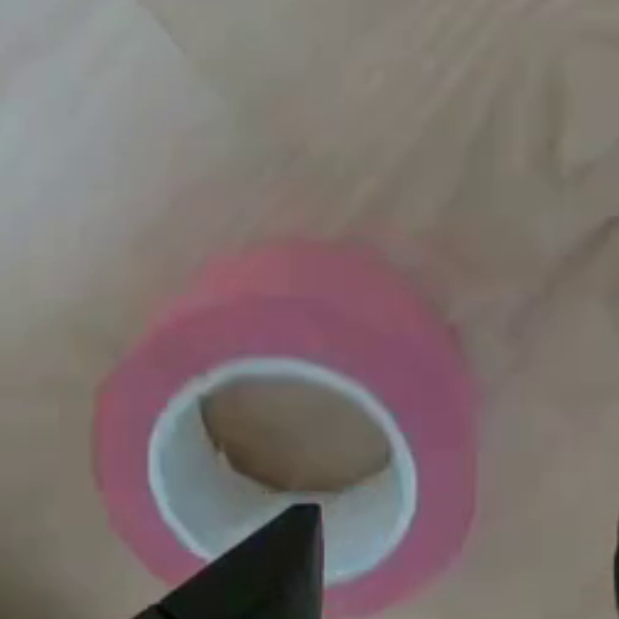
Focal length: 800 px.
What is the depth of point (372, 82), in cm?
12.0
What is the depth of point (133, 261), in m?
0.137
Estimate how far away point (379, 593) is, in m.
0.136
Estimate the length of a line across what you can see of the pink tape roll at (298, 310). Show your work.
True size ~ 6.2 cm
Opposite edges: (97, 429), (475, 429)
Size in the image = 475 - 97 = 378 px
